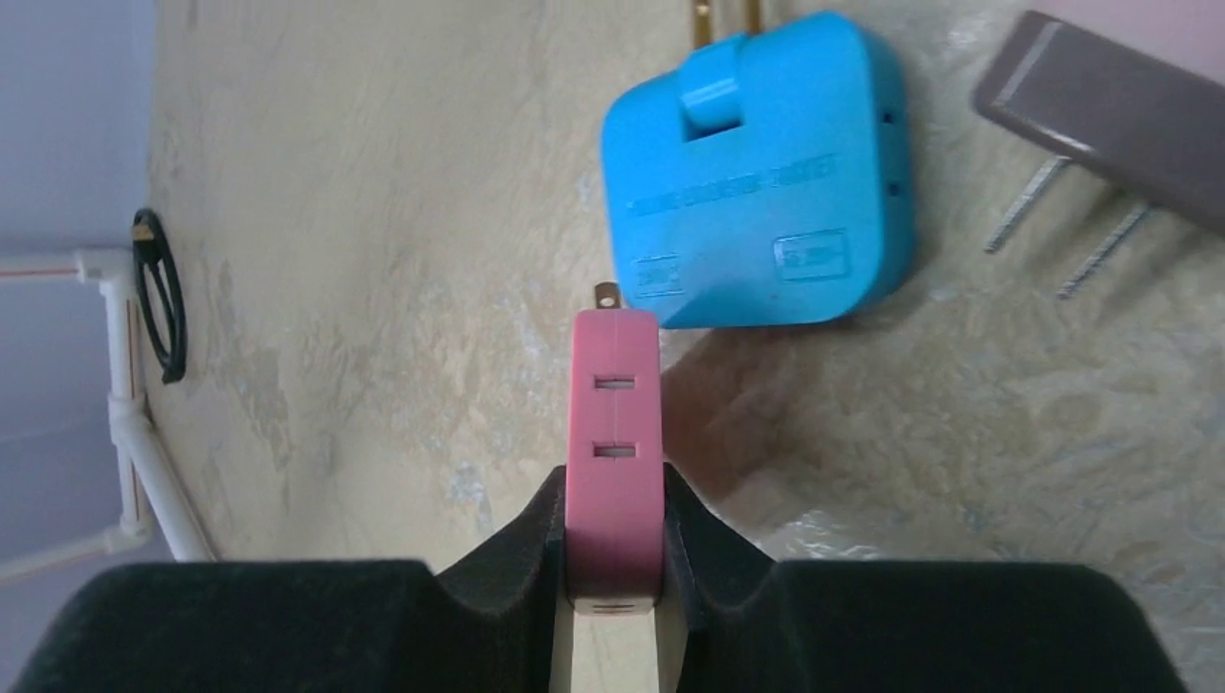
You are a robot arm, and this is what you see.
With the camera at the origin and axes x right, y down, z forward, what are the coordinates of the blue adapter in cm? (2.6, -4.0, 11.9)
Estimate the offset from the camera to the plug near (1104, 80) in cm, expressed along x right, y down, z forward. (6.0, -3.5, 7.8)
